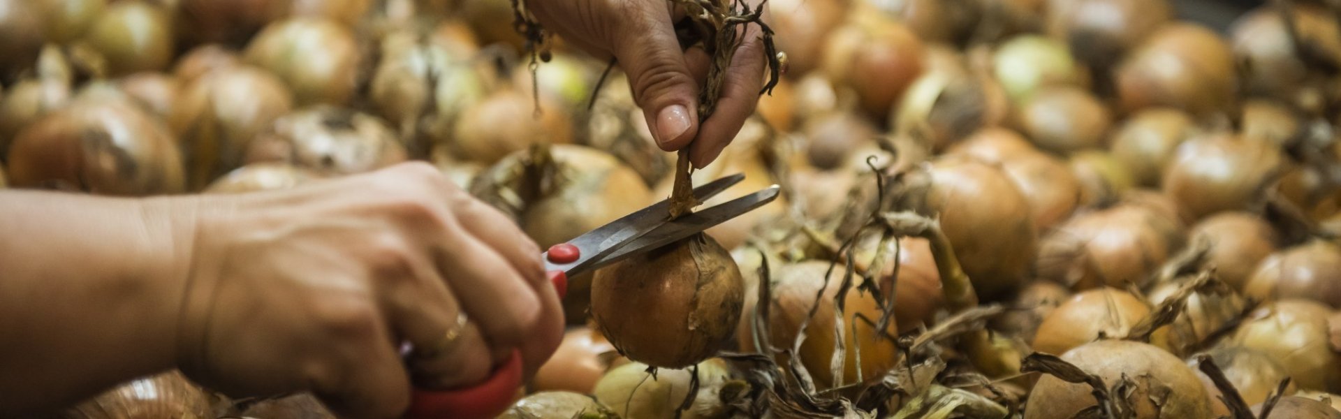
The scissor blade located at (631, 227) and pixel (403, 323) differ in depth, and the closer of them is pixel (403, 323).
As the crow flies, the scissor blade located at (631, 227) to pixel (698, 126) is 1.9 in.
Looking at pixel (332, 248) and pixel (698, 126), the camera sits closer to pixel (332, 248).
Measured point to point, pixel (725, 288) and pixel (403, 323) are 6.2 in apart.
